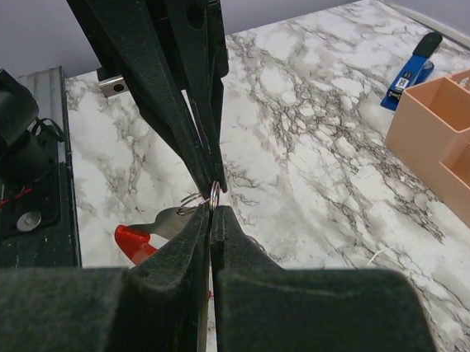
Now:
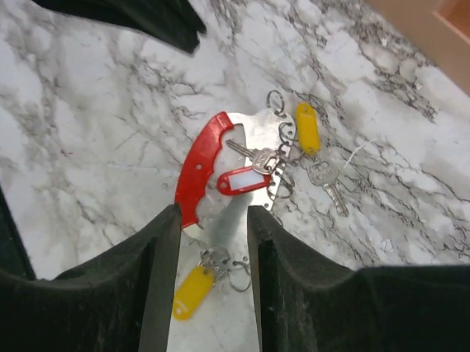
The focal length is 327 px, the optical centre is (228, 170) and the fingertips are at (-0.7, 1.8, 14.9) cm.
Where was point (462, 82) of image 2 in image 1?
[465, 217]
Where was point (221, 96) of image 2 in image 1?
[273, 192]
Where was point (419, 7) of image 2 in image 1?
[429, 158]
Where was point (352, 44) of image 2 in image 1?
[377, 176]
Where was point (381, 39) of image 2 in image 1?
[400, 176]
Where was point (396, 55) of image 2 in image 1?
[412, 189]
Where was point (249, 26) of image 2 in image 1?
[300, 149]
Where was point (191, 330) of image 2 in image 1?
out of view
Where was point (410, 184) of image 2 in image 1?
[424, 288]
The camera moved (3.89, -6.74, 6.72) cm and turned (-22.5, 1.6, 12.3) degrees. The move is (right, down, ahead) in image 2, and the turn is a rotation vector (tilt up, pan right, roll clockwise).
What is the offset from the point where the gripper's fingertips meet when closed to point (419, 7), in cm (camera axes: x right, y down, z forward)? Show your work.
In image 1: (429, 158)
Lens distortion: small
With the camera's turn undone = (429, 158) rotated by (22.5, -1.6, -12.3) degrees = (418, -26)
Shift in y = -26 - 7 = -33 px
Pixels from centre = -26 - 170 = -196 px
Depth = (focal length * move down - pixels from centre * move ahead) / shift = (327 * (-6.74) - (-196) * 6.72) / (-33) = (-2203.98 - (-1317.12)) / (-33) = -886.86 / (-33) = 26.9 cm
Right of the camera ~ 15.9 cm
Down from the camera ~ -13.6 cm
Offset = (right, down, depth) - fingertips = (15.9, -13.6, 26.9) - (-0.7, 1.8, 14.9) = (16.6, -15.4, 12.0) cm
Between the fingers? no
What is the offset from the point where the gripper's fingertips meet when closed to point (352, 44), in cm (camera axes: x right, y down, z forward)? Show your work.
In image 1: (377, 176)
Lens distortion: small
With the camera's turn undone = (377, 176) rotated by (22.5, -1.6, -12.3) degrees = (363, 8)
Shift in y = 8 - 44 = -36 px
Pixels from centre = 8 - 170 = -162 px
Depth = (focal length * move down - pixels from centre * move ahead) / shift = (327 * (-6.74) - (-162) * 6.72) / (-36) = (-2203.98 - (-1088.64)) / (-36) = -1115.34 / (-36) = 31.0 cm
Right of the camera ~ 11.9 cm
Down from the camera ~ -12.1 cm
Offset = (right, down, depth) - fingertips = (11.9, -12.1, 31.0) - (-0.7, 1.8, 14.9) = (12.6, -13.9, 16.1) cm
Between the fingers? no
